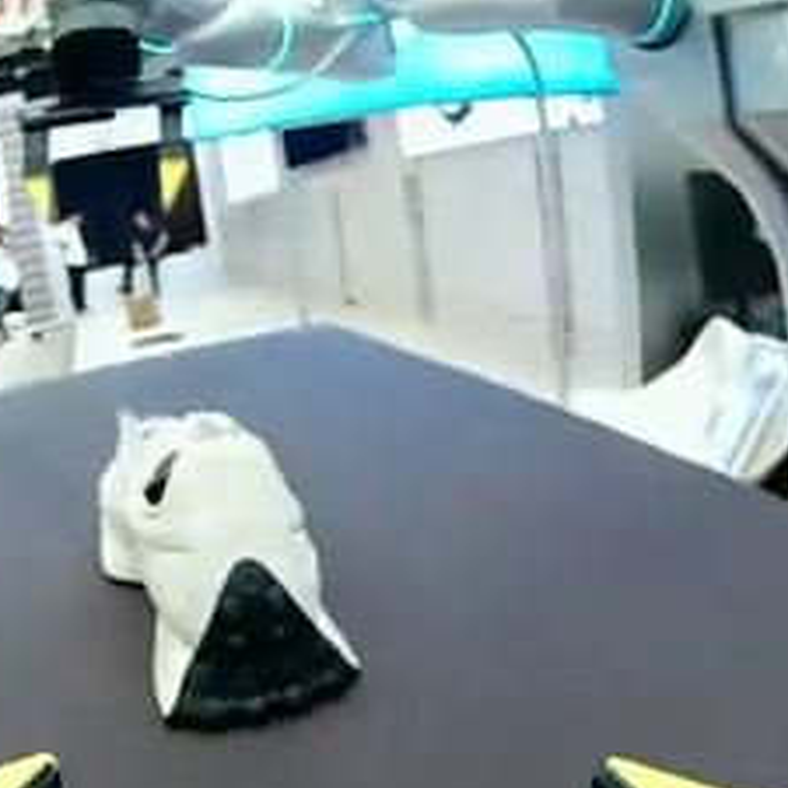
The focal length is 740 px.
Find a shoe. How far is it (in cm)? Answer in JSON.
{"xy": [208, 548], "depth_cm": 28.9}
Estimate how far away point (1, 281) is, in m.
6.008
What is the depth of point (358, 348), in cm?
107.3
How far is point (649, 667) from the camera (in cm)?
31.4
